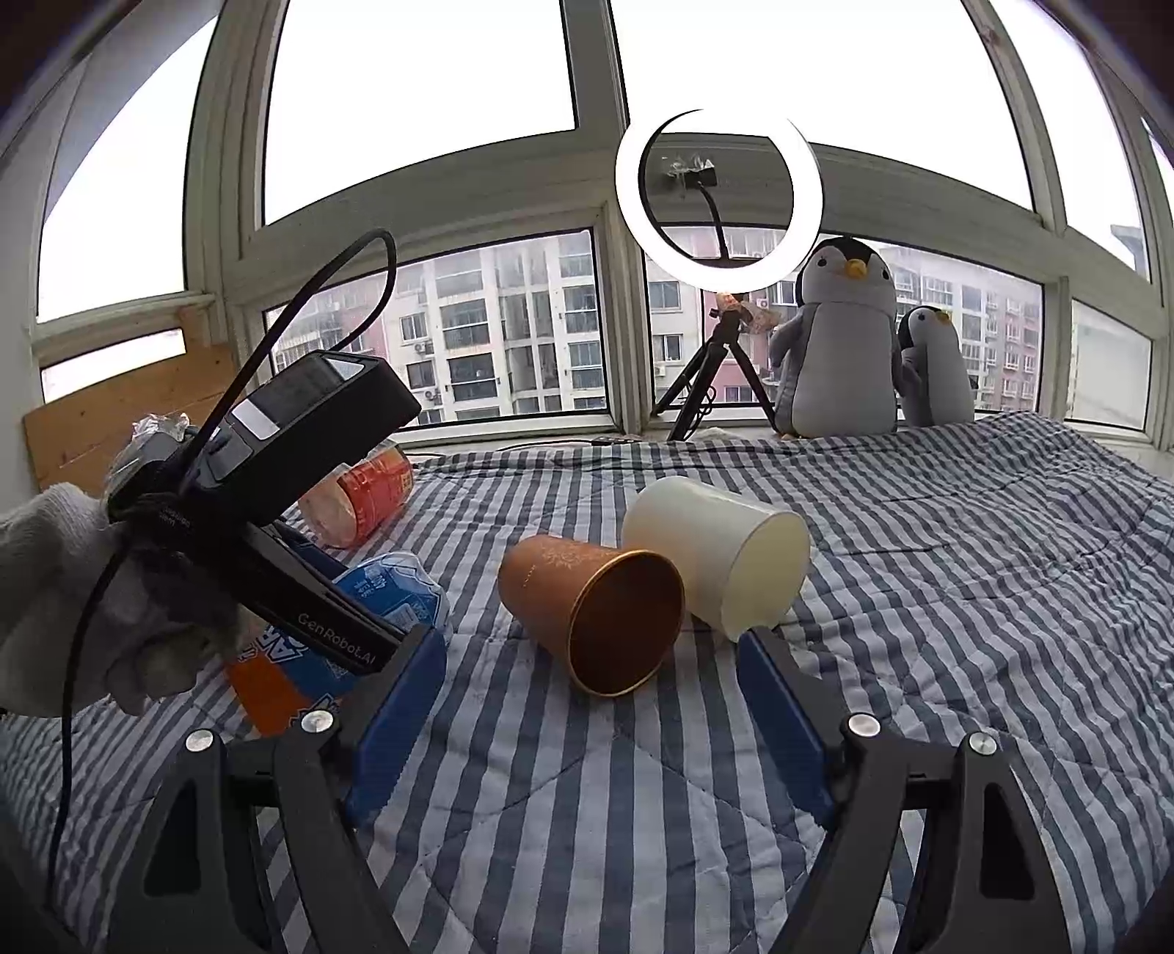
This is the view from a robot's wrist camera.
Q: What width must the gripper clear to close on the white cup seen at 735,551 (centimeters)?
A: Probably around 6.4 cm.
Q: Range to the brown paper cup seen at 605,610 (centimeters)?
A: Roughly 23.8 cm.
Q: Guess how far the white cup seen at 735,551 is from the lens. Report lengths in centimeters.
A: Approximately 19.8 cm.
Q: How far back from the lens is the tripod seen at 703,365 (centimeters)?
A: It's 51.2 cm away.
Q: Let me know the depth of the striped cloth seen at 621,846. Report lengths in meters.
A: 0.130 m, roughly.
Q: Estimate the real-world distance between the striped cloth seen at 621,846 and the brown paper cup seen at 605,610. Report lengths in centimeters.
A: Close to 12.7 cm.
